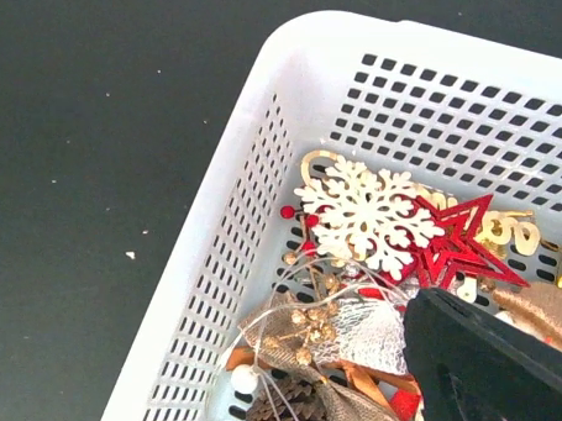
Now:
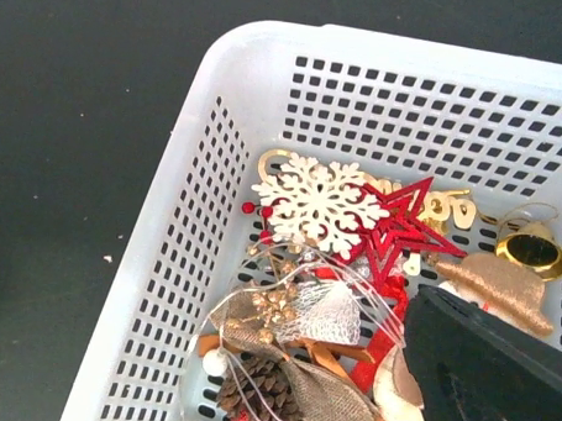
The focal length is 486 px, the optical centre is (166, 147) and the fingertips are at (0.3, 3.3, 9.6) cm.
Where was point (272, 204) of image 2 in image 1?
[316, 211]
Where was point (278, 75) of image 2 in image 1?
[339, 73]
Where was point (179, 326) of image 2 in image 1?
[212, 341]
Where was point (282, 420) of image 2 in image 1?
out of view
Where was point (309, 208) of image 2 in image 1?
[356, 219]
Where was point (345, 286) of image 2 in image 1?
[392, 308]
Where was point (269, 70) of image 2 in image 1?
[331, 67]
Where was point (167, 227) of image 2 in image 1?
[213, 238]
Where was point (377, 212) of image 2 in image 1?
[430, 230]
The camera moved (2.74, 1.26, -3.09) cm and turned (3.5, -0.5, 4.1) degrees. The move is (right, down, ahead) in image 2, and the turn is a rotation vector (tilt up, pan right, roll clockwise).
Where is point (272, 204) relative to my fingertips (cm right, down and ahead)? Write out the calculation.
In image 1: (316, 211)
Lens distortion: small
With the camera's turn undone = (316, 211) rotated by (-3.5, 0.5, -4.1) degrees = (327, 230)
Parallax in x = 327 - 272 = 55 px
Pixels from centre = 327 - 166 = 161 px
Depth = (focal length * move right - pixels from centre * move ahead) / parallax = (486 * 2.74 - 161 * (-3.09)) / 55 = (1331.64 - (-497.49)) / 55 = 1829.13 / 55 = 33.3 cm
Right of the camera = (x - centre x) * depth / focal length = (272 - 166) * 33.3 / 486 = 7.3 cm
Down from the camera = (y - centre y) * depth / focal length = (204 - 147) * 33.3 / 486 = 3.9 cm
From the fingertips = (right, down, depth) - fingertips = (7.3, 3.9, 33.3) - (0.3, 3.3, 9.6) = (7.0, 0.6, 23.7) cm
Between the fingers? no
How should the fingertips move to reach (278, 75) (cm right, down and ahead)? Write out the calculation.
In image 1: (339, 73)
Lens distortion: small
With the camera's turn undone = (339, 73) rotated by (-3.5, 0.5, -4.1) degrees = (338, 91)
Parallax in x = 338 - 278 = 60 px
Pixels from centre = 338 - 166 = 172 px
Depth = (focal length * move right - pixels from centre * move ahead) / parallax = (486 * 2.74 - 172 * (-3.09)) / 60 = (1331.64 - (-531.48)) / 60 = 1863.12 / 60 = 31.1 cm
Right of the camera = (x - centre x) * depth / focal length = (278 - 166) * 31.1 / 486 = 7.2 cm
Down from the camera = (y - centre y) * depth / focal length = (75 - 147) * 31.1 / 486 = -4.6 cm
From the fingertips = (right, down, depth) - fingertips = (7.2, -4.6, 31.1) - (0.3, 3.3, 9.6) = (6.9, -7.9, 21.5) cm
Between the fingers? no
